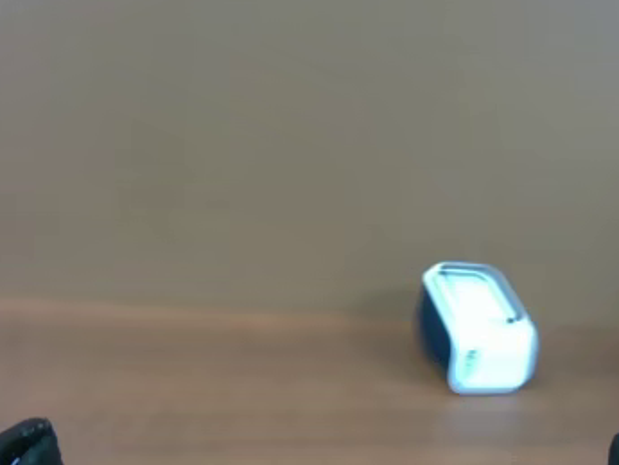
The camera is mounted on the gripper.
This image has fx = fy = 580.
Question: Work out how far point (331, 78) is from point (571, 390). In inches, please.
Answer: Approx. 16.2 in

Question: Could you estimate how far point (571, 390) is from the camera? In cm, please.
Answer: Approx. 59.6 cm

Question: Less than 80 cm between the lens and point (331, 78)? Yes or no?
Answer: Yes

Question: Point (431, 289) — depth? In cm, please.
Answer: Approx. 60.2 cm

